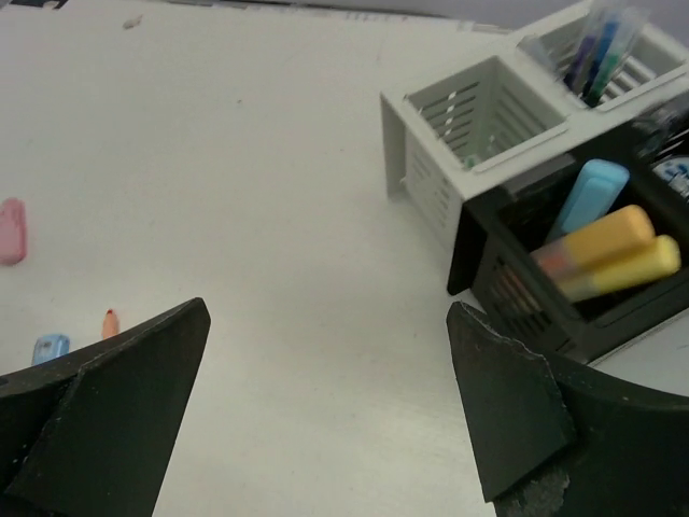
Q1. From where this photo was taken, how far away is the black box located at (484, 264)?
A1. 28.3 centimetres

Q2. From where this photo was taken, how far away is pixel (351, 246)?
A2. 39.2 centimetres

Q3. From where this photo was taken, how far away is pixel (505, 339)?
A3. 10.5 centimetres

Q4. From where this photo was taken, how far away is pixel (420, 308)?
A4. 35.5 centimetres

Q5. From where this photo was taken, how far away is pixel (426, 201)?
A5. 34.8 centimetres

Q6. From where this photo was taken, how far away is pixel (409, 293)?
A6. 36.3 centimetres

